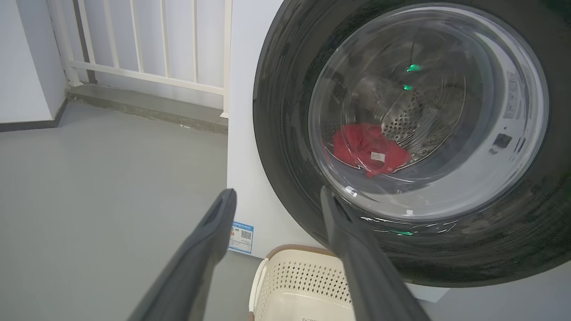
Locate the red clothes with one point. <370, 149>
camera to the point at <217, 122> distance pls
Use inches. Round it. Roughly 43 inches
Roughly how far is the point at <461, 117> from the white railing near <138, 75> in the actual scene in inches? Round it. Roughly 52 inches
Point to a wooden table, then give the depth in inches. Not in this picture
